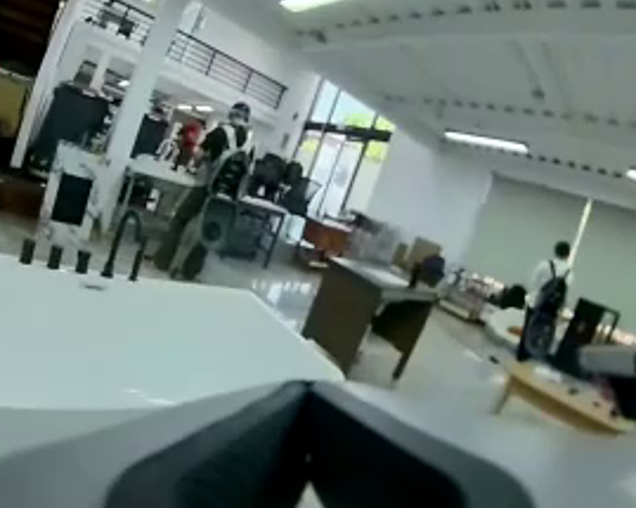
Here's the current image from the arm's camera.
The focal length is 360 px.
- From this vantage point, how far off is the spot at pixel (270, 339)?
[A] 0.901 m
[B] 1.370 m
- [B] 1.370 m
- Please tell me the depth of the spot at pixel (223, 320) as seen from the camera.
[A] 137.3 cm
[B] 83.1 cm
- [A] 137.3 cm
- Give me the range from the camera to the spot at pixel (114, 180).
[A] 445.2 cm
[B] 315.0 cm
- [B] 315.0 cm
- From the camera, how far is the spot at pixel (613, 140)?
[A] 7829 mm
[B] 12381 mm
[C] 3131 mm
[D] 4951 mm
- [C] 3131 mm
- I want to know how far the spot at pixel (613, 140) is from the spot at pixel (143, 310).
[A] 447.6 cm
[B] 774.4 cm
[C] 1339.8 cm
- [A] 447.6 cm
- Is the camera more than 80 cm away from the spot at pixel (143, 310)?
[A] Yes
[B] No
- [A] Yes
